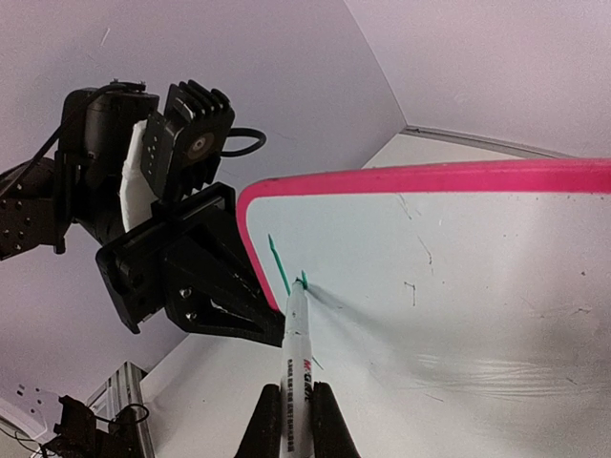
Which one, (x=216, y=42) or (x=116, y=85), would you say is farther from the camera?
(x=216, y=42)

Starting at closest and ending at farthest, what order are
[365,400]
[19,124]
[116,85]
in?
1. [365,400]
2. [116,85]
3. [19,124]

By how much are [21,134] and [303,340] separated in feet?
1.646

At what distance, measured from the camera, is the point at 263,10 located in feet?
1.494

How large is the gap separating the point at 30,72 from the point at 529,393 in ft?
1.926

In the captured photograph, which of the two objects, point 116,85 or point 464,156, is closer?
point 116,85

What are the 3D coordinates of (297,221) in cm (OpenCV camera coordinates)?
(0.0, -0.3, 11.5)

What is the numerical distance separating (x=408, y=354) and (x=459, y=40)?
0.490 meters

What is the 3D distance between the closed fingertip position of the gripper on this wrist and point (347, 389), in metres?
0.066

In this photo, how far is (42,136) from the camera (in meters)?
0.365

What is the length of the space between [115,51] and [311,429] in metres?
0.511

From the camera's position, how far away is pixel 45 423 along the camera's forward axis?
279mm

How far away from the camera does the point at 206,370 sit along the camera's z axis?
0.465 meters

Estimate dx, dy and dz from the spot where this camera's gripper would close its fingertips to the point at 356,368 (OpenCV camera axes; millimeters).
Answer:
(24, 10, 41)

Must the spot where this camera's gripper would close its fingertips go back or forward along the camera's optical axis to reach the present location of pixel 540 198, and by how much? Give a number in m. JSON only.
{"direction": "back", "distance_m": 0.040}

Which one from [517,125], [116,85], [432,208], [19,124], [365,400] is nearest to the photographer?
[432,208]

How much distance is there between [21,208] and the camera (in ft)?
0.570

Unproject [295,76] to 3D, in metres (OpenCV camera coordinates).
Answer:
(-0.004, -0.261, 0.521)

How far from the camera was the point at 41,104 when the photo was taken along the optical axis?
350 millimetres

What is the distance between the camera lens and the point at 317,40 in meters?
0.514

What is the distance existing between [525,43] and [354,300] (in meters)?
0.442

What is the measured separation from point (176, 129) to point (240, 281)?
8.1 cm

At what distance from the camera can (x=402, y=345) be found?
106mm

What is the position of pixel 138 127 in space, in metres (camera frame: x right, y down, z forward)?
(-0.071, -0.046, 0.130)

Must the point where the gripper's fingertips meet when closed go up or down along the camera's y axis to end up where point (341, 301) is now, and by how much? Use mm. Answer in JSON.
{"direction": "up", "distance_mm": 25}

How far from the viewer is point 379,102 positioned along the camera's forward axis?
0.615 meters
